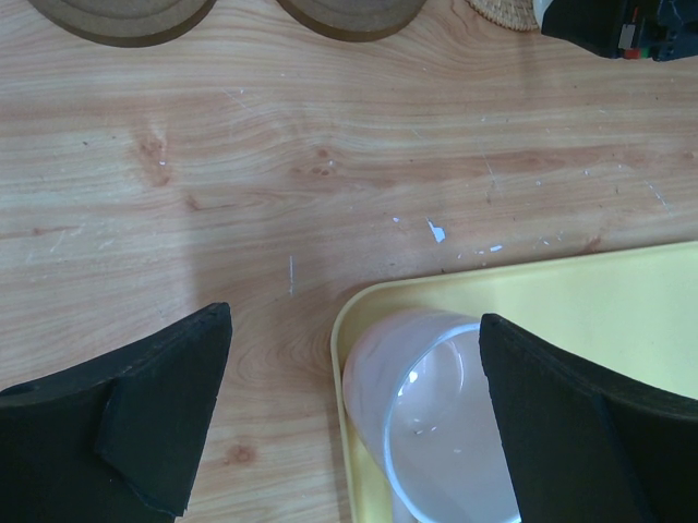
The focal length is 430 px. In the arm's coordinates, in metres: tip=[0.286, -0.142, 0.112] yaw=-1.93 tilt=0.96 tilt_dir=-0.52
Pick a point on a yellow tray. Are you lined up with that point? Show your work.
Yellow tray: pixel (618, 309)
Where the gripper would land if lowered straight down: (315, 307)
Error right in the image ≈ 0.212 m
Error up in the image ≈ 0.002 m
Image right, in the arm's axes = (cos(yaw), sin(yaw)) = (cos(-1.93), sin(-1.93)) = (-0.352, -0.936)
Image up, in the arm's axes = (-sin(yaw), cos(yaw)) = (0.936, -0.352)
Move = error right * image right + error up * image up = 0.212 * (-0.352, -0.936) + 0.002 * (0.936, -0.352) = (-0.073, -0.199) m
New position = tip + move = (0.286, -0.142) + (-0.073, -0.199) = (0.213, -0.341) m
Distance to move = sqrt((-0.073)^2 + (-0.199)^2) = 0.212 m
Lined up (within 0.02 m)? 0.212 >= 0.02, so no
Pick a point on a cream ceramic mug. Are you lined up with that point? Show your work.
Cream ceramic mug: pixel (418, 403)
Where the gripper would land if lowered straight down: (315, 307)
Error right in the image ≈ 0.063 m
Error up in the image ≈ -0.057 m
Image right, in the arm's axes = (cos(yaw), sin(yaw)) = (cos(-1.93), sin(-1.93)) = (-0.352, -0.936)
Image up, in the arm's axes = (-sin(yaw), cos(yaw)) = (0.936, -0.352)
Move = error right * image right + error up * image up = 0.063 * (-0.352, -0.936) + (-0.057) * (0.936, -0.352) = (-0.076, -0.039) m
New position = tip + move = (0.286, -0.142) + (-0.076, -0.039) = (0.210, -0.181) m
Distance to move = sqrt((-0.076)^2 + (-0.039)^2) = 0.085 m
Lined up (within 0.02 m)? 0.085 >= 0.02, so no
